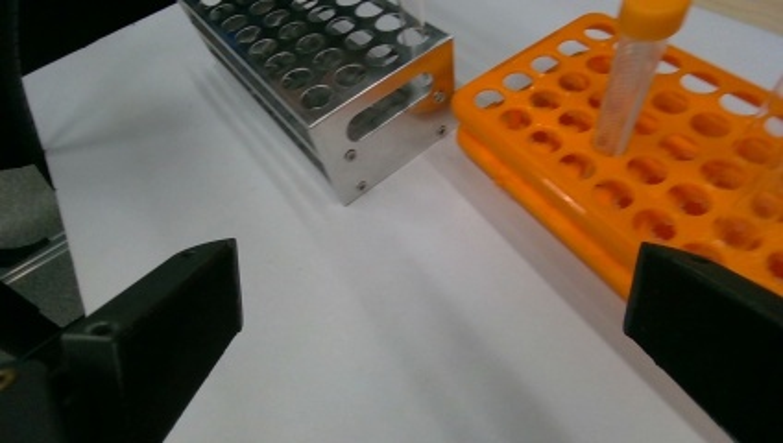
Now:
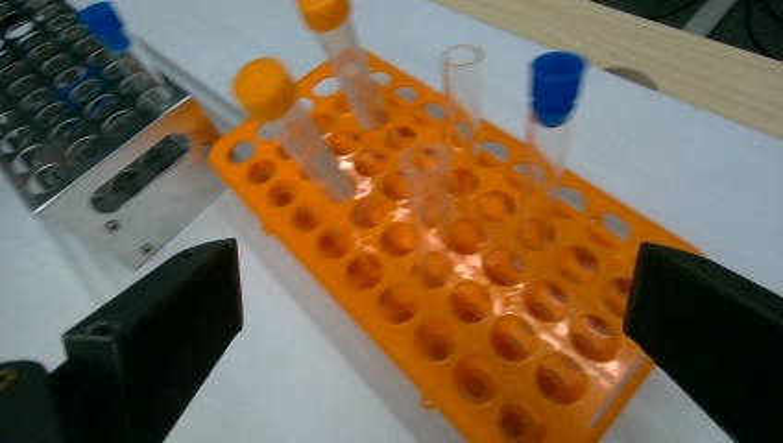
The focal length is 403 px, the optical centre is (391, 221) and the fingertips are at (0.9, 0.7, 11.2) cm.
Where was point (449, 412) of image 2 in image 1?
out of view
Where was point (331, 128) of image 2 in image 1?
[587, 87]
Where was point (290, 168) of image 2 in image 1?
[547, 119]
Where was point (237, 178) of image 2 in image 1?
[487, 122]
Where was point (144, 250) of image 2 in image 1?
[360, 186]
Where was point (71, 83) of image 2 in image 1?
[325, 19]
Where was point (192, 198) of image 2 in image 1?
[410, 144]
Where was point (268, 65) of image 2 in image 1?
out of view
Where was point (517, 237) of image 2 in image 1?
out of view
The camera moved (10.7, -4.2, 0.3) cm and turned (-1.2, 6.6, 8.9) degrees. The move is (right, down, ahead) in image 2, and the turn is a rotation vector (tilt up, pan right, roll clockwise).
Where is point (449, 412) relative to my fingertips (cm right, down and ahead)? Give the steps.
Same point in image 1: out of view, so can't triangulate
Depth by eye ≈ 15.3 cm
Right of the camera = (x - centre x) * depth / focal length = (449 - 391) * 15.3 / 403 = 2.2 cm
Down from the camera = (y - centre y) * depth / focal length = (412 - 221) * 15.3 / 403 = 7.3 cm
From the fingertips = (right, down, depth) - fingertips = (2.2, 7.3, 15.3) - (0.9, 0.7, 11.2) = (1.3, 6.6, 4.1) cm
Between the fingers? no
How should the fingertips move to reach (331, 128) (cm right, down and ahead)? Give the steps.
Same point in image 1: (587, 87)
Lens distortion: small
Corrected for the turn = (587, 87) rotated by (1.2, -6.6, -8.9) degrees = (511, 60)
Parallax in x = 511 - 331 = 180 px
Pixels from centre = 511 - 391 = 120 px
Depth = (focal length * move right - pixels from centre * move ahead) / parallax = (403 * 10.7 - 120 * 0.3) / 180 = (4312.1 - 36) / 180 = 4276.1 / 180 = 23.8 cm
Right of the camera = (x - centre x) * depth / focal length = (331 - 391) * 23.8 / 403 = -3.5 cm
Down from the camera = (y - centre y) * depth / focal length = (128 - 221) * 23.8 / 403 = -5.5 cm
From the fingertips = (right, down, depth) - fingertips = (-3.5, -5.5, 23.8) - (0.9, 0.7, 11.2) = (-4.4, -6.2, 12.6) cm
Between the fingers? no
